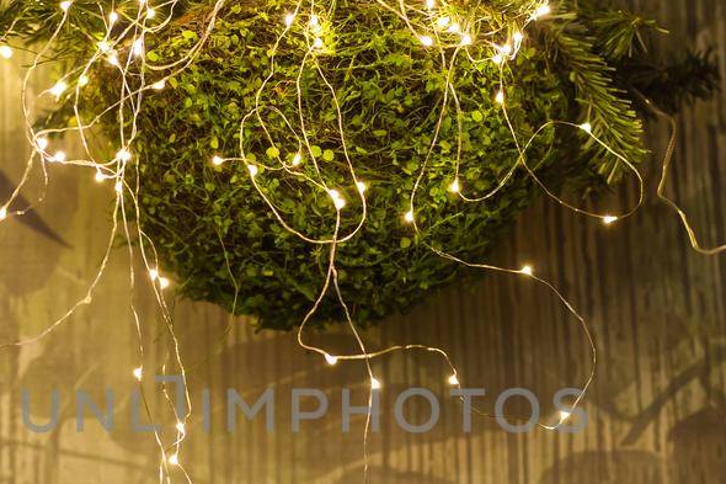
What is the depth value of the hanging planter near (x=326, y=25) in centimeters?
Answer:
110.6 cm
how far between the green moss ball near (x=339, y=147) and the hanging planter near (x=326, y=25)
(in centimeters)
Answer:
6.9 cm
